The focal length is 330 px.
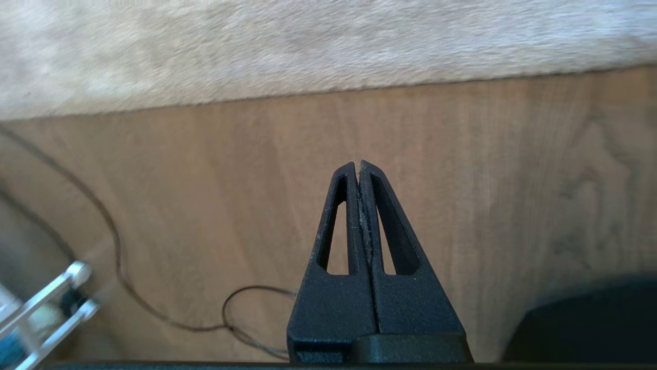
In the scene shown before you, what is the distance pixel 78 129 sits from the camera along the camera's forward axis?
62.0cm

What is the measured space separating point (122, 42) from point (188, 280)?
1.683 feet

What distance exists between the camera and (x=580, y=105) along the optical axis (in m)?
0.38

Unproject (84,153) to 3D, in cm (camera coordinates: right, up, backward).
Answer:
(-49.1, 7.1, -64.8)

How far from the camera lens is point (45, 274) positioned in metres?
0.96

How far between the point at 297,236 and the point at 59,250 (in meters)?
0.71

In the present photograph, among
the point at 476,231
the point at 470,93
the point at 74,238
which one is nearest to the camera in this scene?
the point at 470,93

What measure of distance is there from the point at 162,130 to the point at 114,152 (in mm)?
140

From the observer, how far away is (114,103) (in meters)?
0.56

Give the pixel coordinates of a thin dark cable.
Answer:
(118, 246)

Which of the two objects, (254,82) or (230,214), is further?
(230,214)

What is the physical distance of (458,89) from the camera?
41.1 cm

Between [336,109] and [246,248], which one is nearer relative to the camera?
[336,109]

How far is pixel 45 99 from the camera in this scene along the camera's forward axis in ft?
1.97

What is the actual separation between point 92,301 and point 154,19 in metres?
0.88

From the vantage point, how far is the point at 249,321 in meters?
0.79

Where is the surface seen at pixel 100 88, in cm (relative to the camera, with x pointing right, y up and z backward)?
(-39.4, 17.0, -55.7)

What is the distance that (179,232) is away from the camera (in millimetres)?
696
